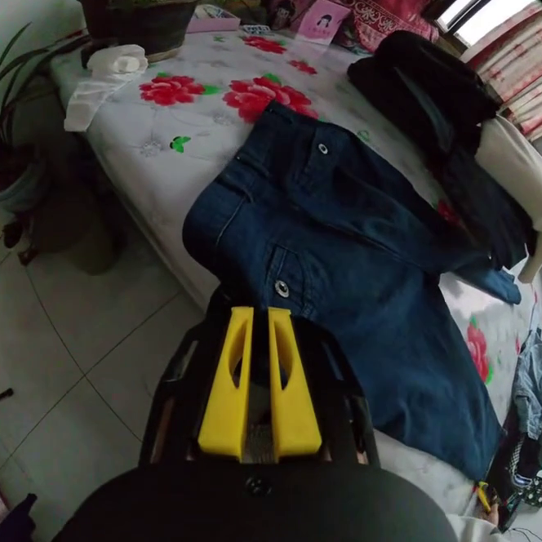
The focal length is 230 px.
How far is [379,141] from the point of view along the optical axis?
0.51 metres

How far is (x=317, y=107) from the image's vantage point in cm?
46.6

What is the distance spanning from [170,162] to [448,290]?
0.61m

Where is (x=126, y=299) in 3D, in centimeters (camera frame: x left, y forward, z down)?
(66.7, 93.3, 11.3)

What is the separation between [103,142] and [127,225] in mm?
830

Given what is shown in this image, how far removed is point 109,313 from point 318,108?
1.10 metres

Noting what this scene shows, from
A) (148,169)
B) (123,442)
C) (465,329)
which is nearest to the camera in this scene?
(148,169)

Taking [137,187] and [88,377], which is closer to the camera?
[137,187]

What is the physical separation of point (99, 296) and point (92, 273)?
11.6 centimetres

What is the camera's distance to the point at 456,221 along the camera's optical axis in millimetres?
540

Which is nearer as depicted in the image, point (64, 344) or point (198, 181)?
point (198, 181)

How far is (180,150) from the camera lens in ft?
1.04

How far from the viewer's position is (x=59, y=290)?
2.760ft

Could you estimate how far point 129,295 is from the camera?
37.08 inches

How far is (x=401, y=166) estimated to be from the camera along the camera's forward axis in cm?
50.9

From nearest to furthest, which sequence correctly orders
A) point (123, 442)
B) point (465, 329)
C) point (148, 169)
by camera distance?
point (148, 169) → point (465, 329) → point (123, 442)

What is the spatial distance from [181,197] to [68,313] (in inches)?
40.69

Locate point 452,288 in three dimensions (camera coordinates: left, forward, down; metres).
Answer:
(-0.436, 0.451, 0.024)

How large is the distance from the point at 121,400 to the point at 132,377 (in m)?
0.13

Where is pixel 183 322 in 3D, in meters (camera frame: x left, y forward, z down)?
(0.402, 0.983, 0.224)

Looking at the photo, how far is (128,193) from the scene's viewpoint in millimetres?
331

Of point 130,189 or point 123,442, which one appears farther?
point 123,442

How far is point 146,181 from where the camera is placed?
0.30m
